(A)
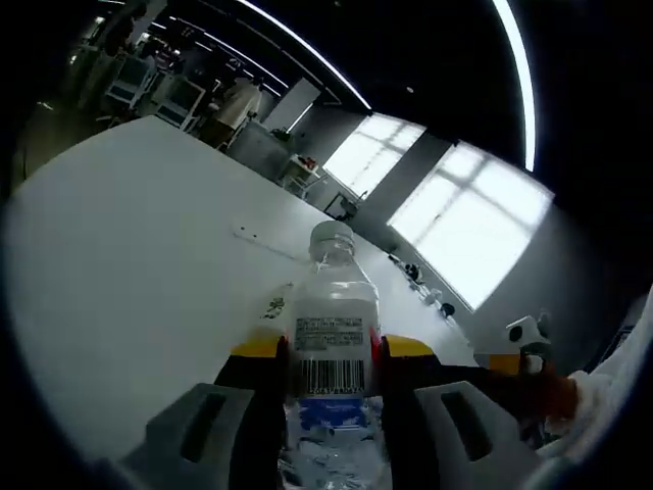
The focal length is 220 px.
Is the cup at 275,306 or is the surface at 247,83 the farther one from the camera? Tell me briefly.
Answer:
The farther one is the surface at 247,83.
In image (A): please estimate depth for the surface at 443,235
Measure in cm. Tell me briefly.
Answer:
About 251 centimetres from the camera.
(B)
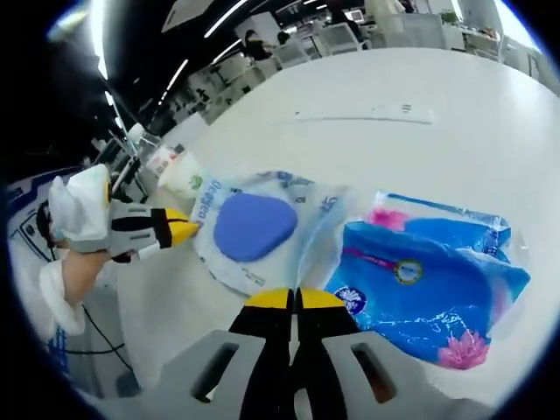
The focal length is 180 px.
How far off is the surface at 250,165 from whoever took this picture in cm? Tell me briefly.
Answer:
About 28 centimetres.
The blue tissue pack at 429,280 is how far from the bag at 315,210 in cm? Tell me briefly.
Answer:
It comes to 11 centimetres.
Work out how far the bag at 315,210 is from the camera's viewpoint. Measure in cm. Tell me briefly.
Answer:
16 centimetres, roughly.
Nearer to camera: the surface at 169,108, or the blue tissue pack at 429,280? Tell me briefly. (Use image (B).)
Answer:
Should be the blue tissue pack at 429,280.
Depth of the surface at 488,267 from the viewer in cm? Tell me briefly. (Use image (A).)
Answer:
It's about 200 centimetres away.
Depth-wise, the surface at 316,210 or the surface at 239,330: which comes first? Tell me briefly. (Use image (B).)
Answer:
The surface at 239,330, by the look of it.
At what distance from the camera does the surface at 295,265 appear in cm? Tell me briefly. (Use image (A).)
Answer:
About 51 centimetres from the camera.
